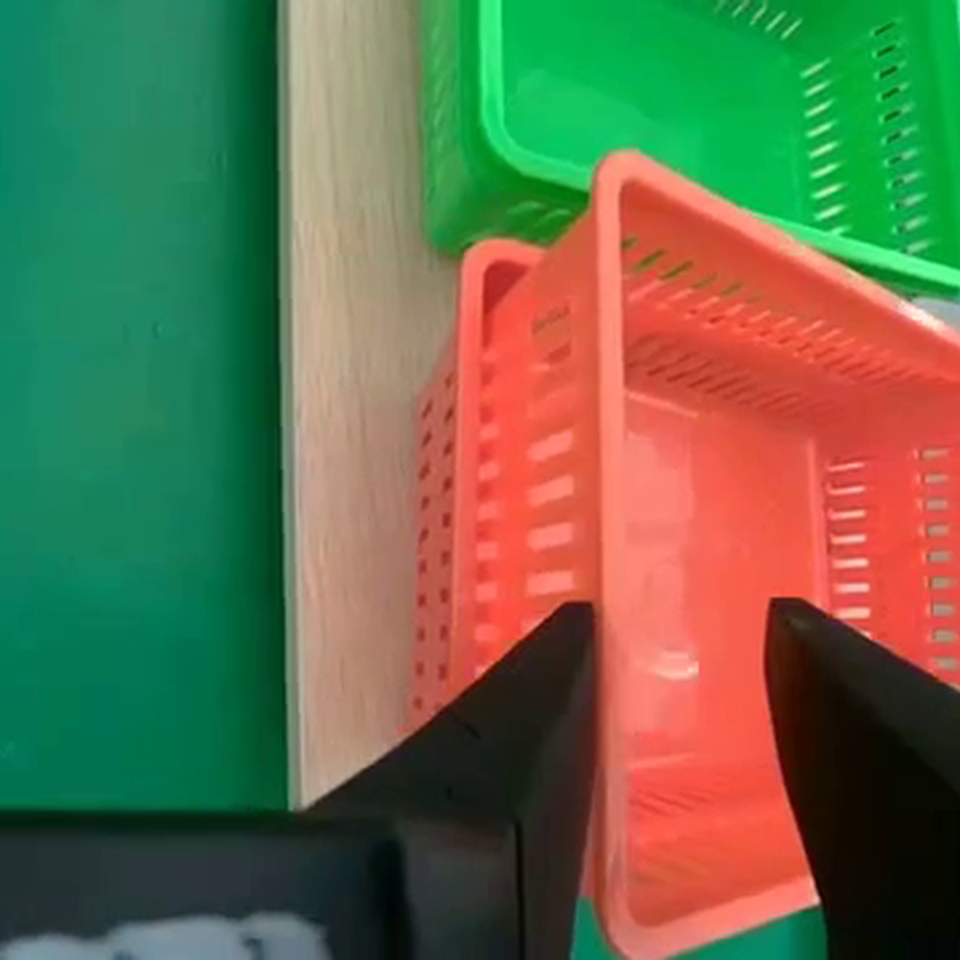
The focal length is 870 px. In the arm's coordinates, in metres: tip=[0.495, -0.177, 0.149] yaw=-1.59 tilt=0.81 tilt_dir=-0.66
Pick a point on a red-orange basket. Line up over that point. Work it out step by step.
Red-orange basket: at (726, 438)
Where the gripper would land: (414, 668)
Gap right in the image ≈ 0.088 m
Gap up in the image ≈ 0.067 m
Image right, in the arm's axes = (cos(yaw), sin(yaw)) = (cos(-1.59), sin(-1.59)) = (-0.019, -1.000)
Image up, in the arm's axes = (-sin(yaw), cos(yaw)) = (1.000, -0.019)
Move = gap right × image right + gap up × image up = 0.088 × (-0.019, -1.000) + 0.067 × (1.000, -0.019) = (0.065, -0.089) m
New position = tip + move = (0.495, -0.177) + (0.065, -0.089) = (0.560, -0.266) m
Length of the move = √(0.065² + (-0.089)²) = 0.110 m
Already lined up (within 0.02 m)? 0.110 ≥ 0.02, so no
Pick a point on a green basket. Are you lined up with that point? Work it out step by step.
Green basket: at (796, 97)
Where the gripper would land: (414, 668)
Gap right in the image ≈ 0.118 m
Gap up in the image ≈ 0.190 m
Image right, in the arm's axes = (cos(yaw), sin(yaw)) = (cos(-1.59), sin(-1.59)) = (-0.019, -1.000)
Image up, in the arm's axes = (-sin(yaw), cos(yaw)) = (1.000, -0.019)
Move = gap right × image right + gap up × image up = 0.118 × (-0.019, -1.000) + 0.190 × (1.000, -0.019) = (0.188, -0.122) m
New position = tip + move = (0.495, -0.177) + (0.188, -0.122) = (0.683, -0.299) m
Length of the move = √(0.188² + (-0.122)²) = 0.224 m
Lined up (within 0.02 m)? 0.224 ≥ 0.02, so no
